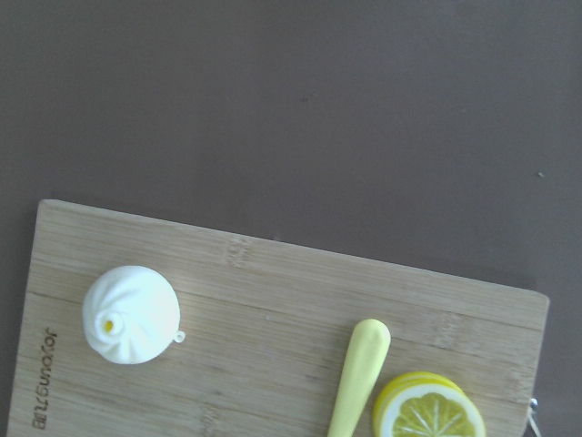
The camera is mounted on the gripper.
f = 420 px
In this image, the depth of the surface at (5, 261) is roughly 30.9 centimetres.
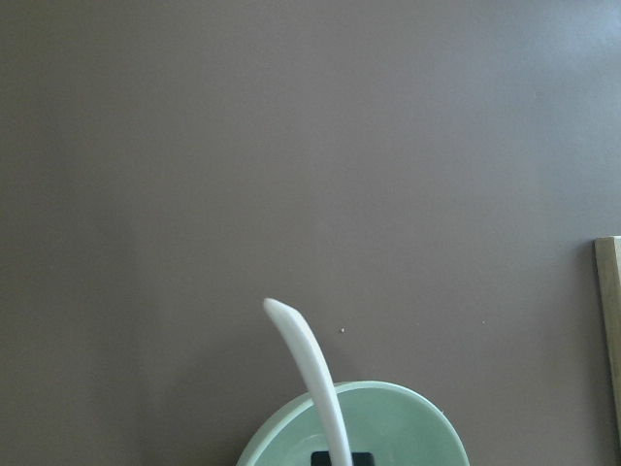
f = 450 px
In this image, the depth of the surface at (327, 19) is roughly 30.0 centimetres.
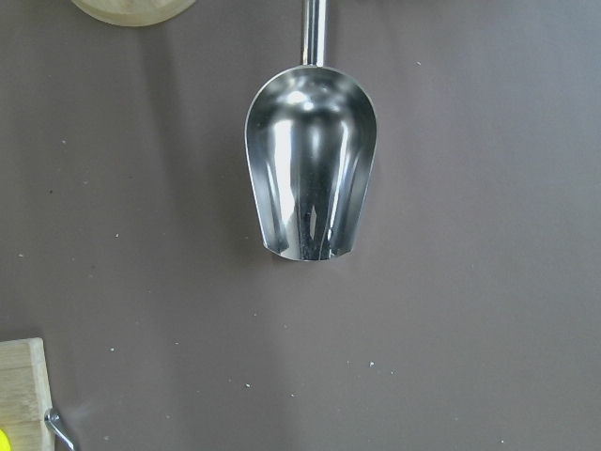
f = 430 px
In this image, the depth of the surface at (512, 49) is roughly 34.3 centimetres.
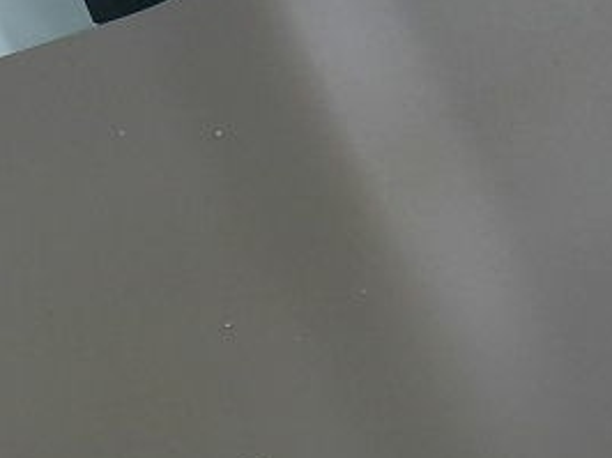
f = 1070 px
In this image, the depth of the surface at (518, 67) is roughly 47.5 centimetres.
